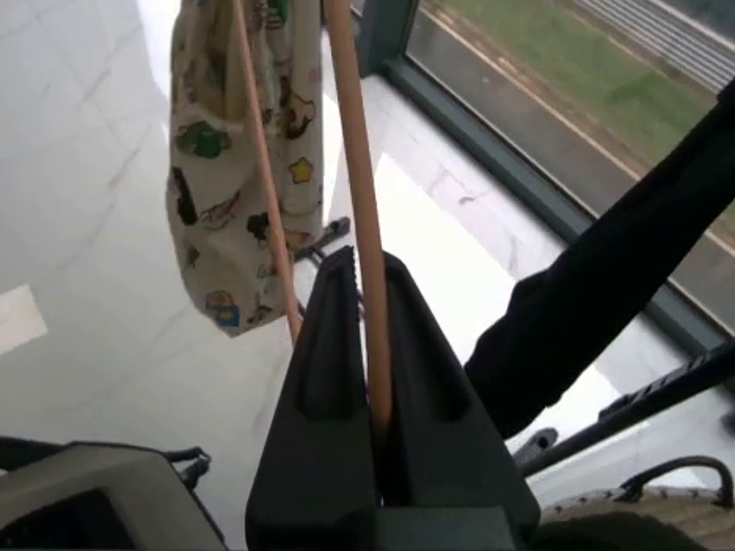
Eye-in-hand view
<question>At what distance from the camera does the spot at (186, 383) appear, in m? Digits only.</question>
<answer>1.091</answer>
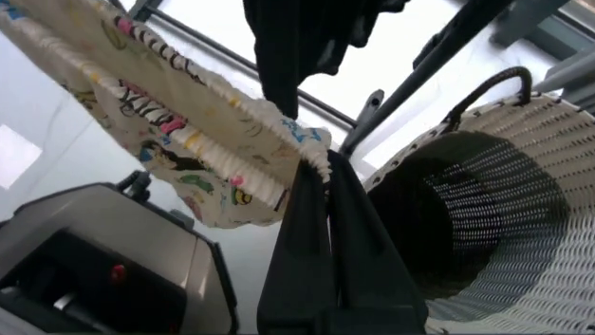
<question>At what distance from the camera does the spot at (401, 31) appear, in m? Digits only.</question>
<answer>0.949</answer>
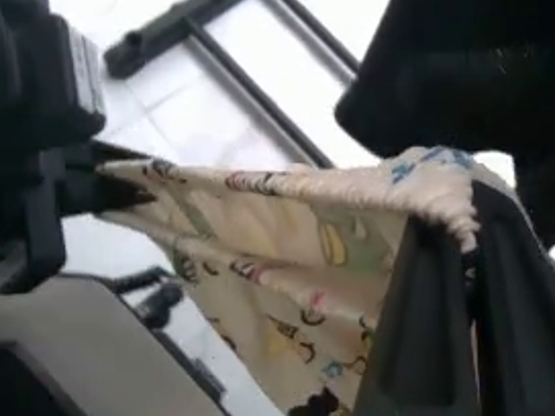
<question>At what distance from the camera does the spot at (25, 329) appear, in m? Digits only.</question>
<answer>0.666</answer>
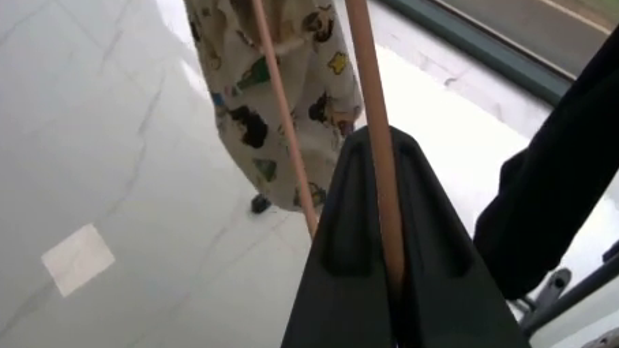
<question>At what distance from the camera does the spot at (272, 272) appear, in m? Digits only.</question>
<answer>1.150</answer>
